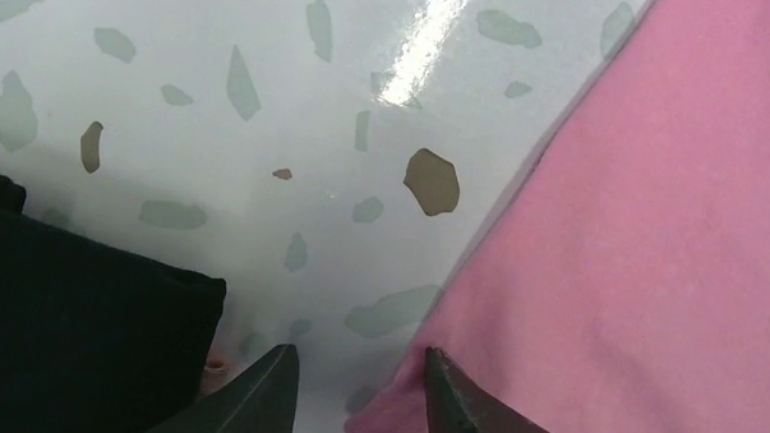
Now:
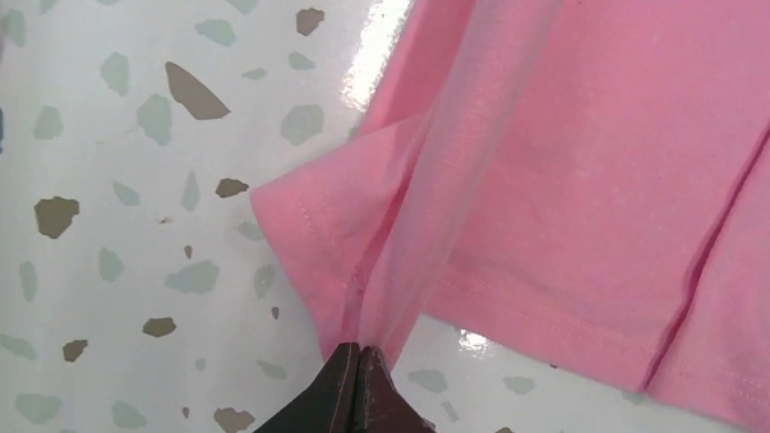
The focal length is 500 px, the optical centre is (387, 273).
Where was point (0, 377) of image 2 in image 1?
out of view
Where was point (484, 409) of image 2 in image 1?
out of view
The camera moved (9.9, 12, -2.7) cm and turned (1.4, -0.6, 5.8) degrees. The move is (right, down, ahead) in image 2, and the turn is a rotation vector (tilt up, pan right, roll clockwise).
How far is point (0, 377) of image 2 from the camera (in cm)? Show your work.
Same point in image 1: out of view, so can't triangulate
Estimated depth ≈ 20.9 cm
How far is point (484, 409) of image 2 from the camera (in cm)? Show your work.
Same point in image 1: out of view, so can't triangulate
Estimated depth ≈ 21.3 cm
